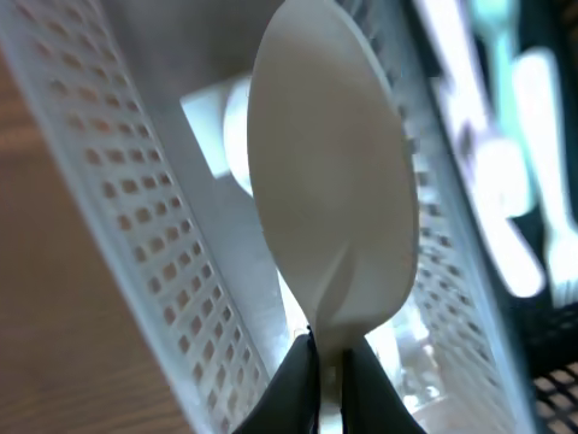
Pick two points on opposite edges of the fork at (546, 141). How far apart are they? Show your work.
Actual size ≈ 15.8 cm
Opposite edges: (529, 49), (577, 301)
Size in the image = √((577 - 529)² + (301 - 49)²) = 257 px
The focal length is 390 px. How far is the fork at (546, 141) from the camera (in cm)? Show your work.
Distance = focal length · actual size / size in the image = 390 · 15.8 / 257 = 24.0 cm
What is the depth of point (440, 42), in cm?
21.4
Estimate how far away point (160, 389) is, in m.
0.239
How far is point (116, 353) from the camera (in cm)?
23.3
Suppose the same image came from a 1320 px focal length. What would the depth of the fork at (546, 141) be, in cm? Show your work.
Distance = focal length · actual size / size in the image = 1320 · 15.8 / 257 = 81.2 cm
